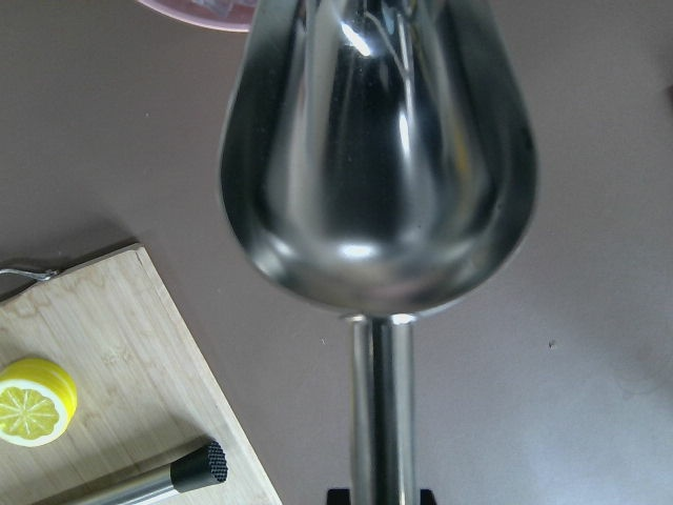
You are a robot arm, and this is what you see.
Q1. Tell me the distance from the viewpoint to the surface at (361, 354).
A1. About 11 cm.

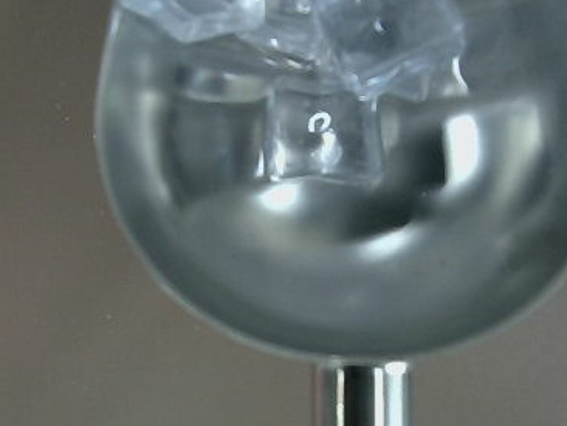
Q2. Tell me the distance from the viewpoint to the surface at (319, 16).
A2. About 11 cm.

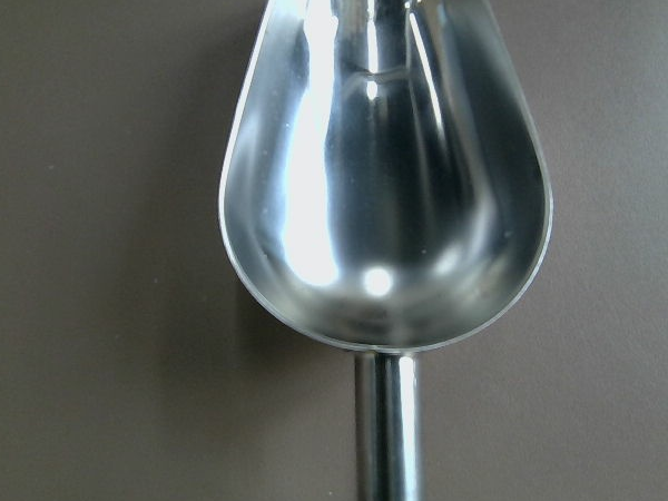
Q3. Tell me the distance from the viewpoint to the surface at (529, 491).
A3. About 18 cm.

